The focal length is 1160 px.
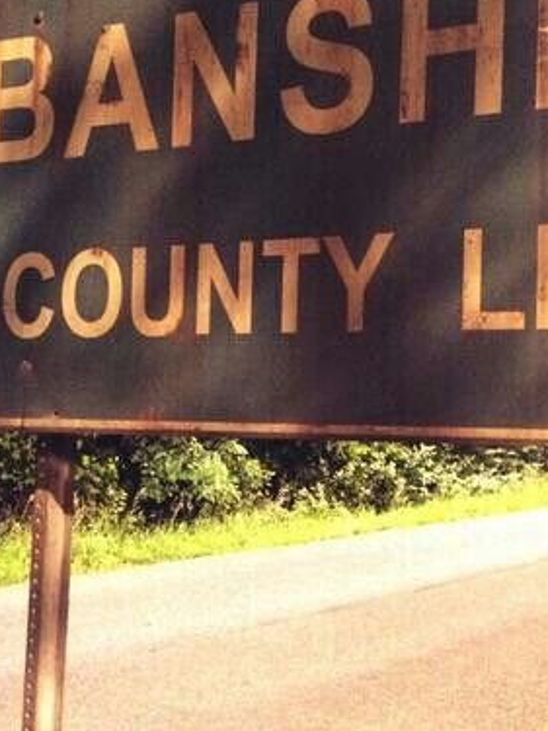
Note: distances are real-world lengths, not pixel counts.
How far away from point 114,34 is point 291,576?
29.7 feet

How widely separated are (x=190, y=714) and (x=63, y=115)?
182 inches

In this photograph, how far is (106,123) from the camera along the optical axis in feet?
7.23

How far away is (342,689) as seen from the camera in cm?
674

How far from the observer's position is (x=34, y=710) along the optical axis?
2139 millimetres

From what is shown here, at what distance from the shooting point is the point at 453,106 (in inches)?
72.0

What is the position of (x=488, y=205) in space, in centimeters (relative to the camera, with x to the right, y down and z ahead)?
(33, -25, 178)

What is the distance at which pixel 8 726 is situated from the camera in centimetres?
604

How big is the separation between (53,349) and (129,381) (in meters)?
0.18

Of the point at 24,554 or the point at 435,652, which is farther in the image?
the point at 24,554

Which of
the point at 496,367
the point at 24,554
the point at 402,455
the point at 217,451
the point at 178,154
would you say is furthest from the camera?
the point at 402,455

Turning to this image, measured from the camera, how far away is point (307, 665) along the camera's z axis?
24.0 ft

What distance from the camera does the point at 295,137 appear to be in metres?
2.00

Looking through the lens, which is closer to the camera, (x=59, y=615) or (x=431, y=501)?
(x=59, y=615)

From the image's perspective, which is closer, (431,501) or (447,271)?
(447,271)

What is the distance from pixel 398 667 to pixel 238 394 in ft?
18.6

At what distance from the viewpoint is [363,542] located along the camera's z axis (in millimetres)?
13619

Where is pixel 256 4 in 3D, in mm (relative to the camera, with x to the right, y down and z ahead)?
(-27, -623, 2063)

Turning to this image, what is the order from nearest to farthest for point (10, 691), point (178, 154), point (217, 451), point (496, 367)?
point (496, 367) → point (178, 154) → point (10, 691) → point (217, 451)

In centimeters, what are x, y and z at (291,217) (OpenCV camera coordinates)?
(3, -25, 198)

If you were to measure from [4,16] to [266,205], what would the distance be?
0.74m

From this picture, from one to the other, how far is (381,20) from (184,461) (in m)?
13.6

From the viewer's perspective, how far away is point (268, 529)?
47.8 ft
